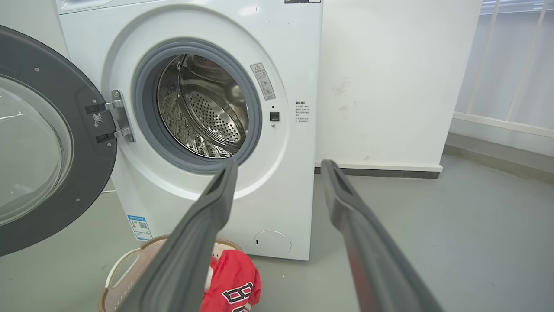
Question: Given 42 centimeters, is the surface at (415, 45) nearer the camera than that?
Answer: No.

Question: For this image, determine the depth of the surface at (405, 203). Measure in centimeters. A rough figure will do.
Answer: 95 centimeters.

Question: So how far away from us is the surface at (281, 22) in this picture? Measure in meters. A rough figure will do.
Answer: 0.40 meters.

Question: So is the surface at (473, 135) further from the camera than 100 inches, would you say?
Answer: No.

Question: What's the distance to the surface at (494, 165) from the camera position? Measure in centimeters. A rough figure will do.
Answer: 120 centimeters.

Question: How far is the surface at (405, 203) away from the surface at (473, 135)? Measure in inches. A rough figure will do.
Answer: 35 inches.

